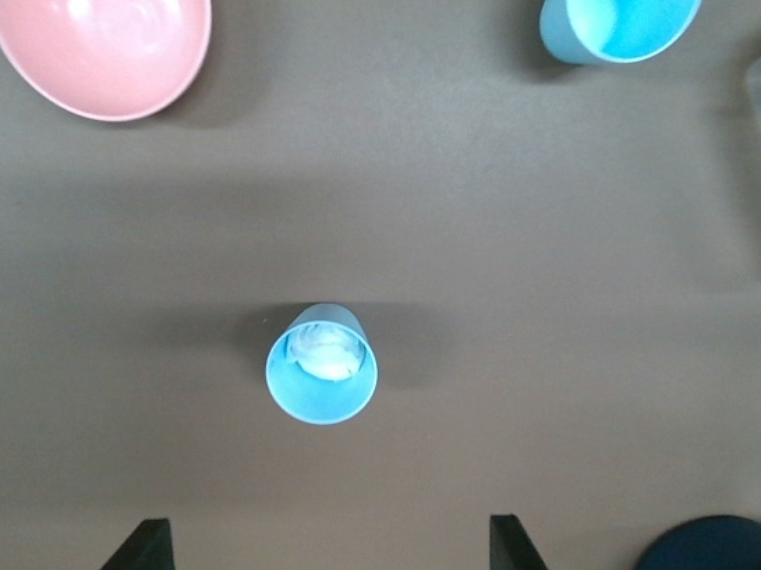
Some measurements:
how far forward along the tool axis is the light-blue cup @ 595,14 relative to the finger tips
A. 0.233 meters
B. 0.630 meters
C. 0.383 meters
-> A
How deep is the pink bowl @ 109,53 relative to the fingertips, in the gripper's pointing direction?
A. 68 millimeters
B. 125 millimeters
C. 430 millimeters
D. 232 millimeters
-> D
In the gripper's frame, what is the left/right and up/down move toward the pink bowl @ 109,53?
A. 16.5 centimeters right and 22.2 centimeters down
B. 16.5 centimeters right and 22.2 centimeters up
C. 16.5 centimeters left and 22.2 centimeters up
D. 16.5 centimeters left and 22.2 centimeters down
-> C
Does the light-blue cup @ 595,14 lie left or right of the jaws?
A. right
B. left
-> A
